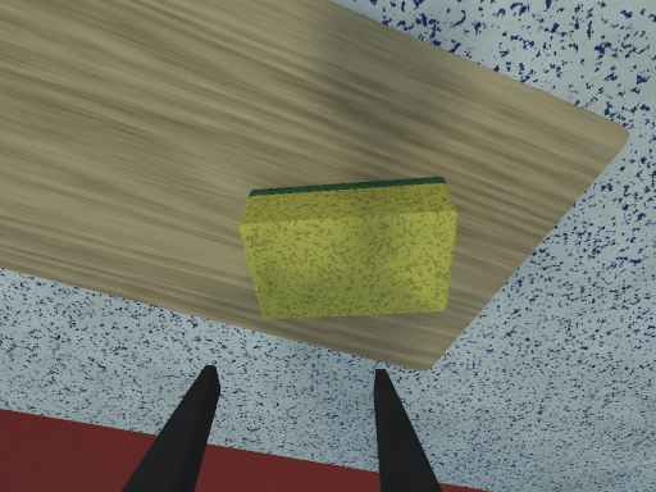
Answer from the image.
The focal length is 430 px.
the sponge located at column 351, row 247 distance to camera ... 229 mm
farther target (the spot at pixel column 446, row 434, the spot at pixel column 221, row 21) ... the spot at pixel column 446, row 434
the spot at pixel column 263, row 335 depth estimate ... 336 mm
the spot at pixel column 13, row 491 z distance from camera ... 2031 mm
